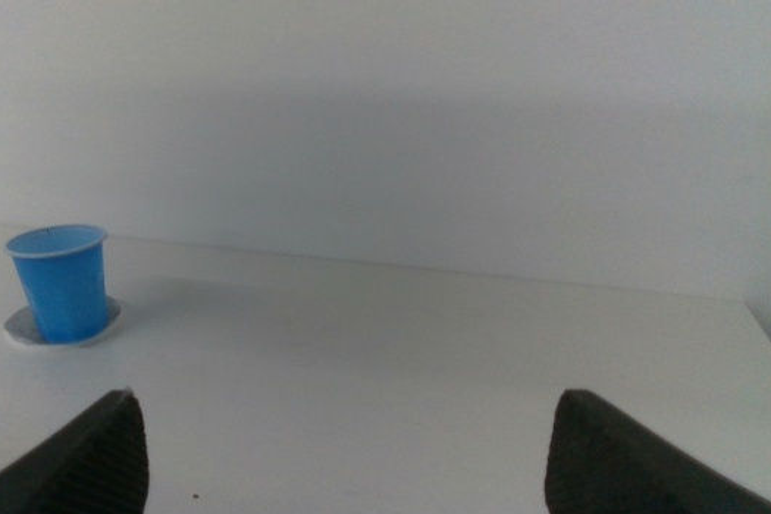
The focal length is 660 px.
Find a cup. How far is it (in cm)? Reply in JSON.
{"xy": [55, 251], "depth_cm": 51.6}
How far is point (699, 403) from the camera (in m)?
0.458
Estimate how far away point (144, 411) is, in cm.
44.1
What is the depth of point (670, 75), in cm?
54.3
